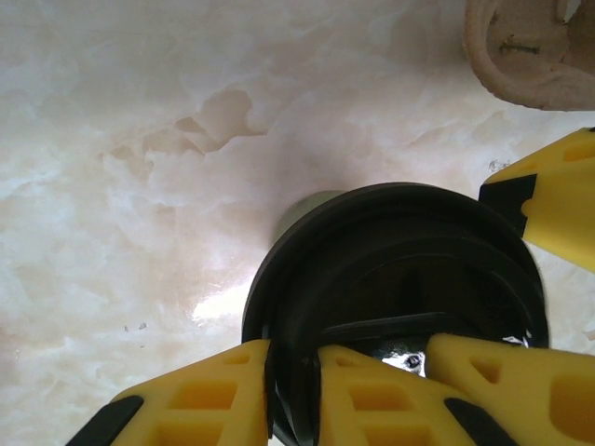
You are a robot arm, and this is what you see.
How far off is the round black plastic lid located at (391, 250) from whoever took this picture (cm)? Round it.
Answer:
Around 8 centimetres.
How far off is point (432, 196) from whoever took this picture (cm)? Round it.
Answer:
Around 10 centimetres.
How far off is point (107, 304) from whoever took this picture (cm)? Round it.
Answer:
Around 21 centimetres.
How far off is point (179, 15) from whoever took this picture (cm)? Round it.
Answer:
Around 17 centimetres.
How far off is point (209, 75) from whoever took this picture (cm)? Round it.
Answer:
Around 18 centimetres.
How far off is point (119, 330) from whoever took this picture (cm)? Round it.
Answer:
Around 21 centimetres.
